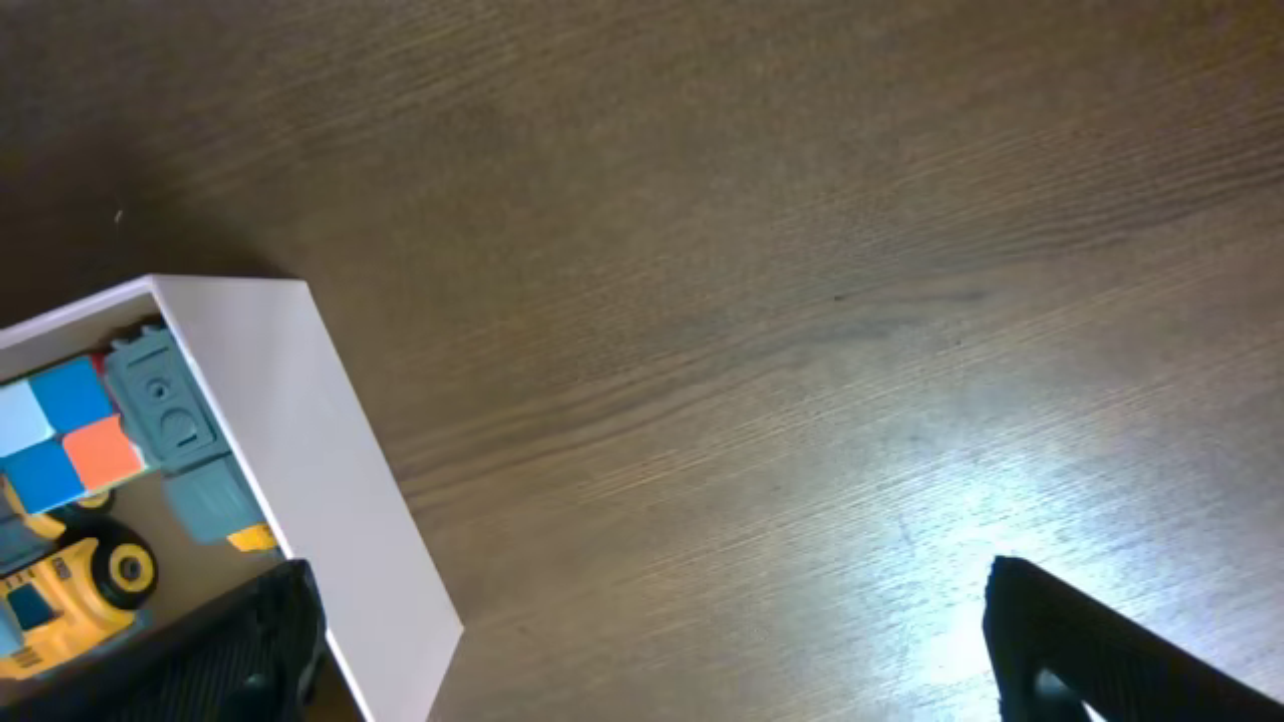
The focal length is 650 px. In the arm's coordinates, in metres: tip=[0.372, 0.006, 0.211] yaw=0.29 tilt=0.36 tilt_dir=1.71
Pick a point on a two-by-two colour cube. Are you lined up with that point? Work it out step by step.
Two-by-two colour cube: pixel (69, 454)
Where the gripper would land: (612, 396)
Gap right in the picture ≈ -0.214 m
Gap up in the picture ≈ -0.017 m
Picture right, in the arm's axes = (cos(yaw), sin(yaw)) = (cos(0.29), sin(0.29)) = (0.958, 0.286)
Picture up, in the arm's axes = (-sin(yaw), cos(yaw)) = (-0.286, 0.958)
Move = gap right · picture right + gap up · picture up = -0.214 · (0.958, 0.286) + (-0.017) · (-0.286, 0.958) = (-0.200, -0.077) m
Goal = tip + move = (0.372, 0.006) + (-0.200, -0.077) = (0.172, -0.071) m
Distance to move = √((-0.200)² + (-0.077)²) = 0.214 m
Lined up (within 0.02 m)? 0.214 ≥ 0.02, so no
